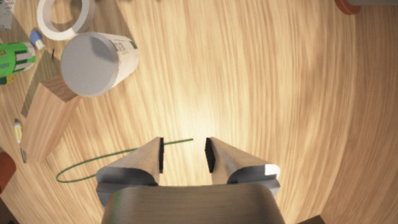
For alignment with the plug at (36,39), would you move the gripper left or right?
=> left
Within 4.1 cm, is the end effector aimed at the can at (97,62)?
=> nope
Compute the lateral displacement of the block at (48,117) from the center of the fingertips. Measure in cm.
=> 19.1 cm left
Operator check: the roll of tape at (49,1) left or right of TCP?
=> left
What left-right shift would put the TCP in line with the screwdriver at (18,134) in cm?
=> 33.1 cm left
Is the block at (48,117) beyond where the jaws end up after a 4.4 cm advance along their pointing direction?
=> yep
